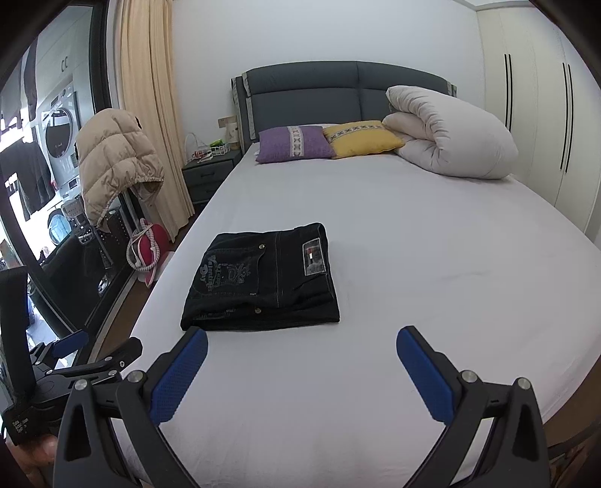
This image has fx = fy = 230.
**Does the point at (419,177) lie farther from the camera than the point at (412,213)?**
yes

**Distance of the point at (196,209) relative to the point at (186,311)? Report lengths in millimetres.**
1787 mm

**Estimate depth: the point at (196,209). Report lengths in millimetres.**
1892 mm

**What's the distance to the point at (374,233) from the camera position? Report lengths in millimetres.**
554 mm

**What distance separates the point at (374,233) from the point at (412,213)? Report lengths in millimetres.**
186 mm

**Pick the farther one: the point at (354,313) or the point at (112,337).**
the point at (112,337)

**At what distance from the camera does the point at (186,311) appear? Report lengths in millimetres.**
349 mm

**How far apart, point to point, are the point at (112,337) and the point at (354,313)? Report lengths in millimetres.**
1386 mm

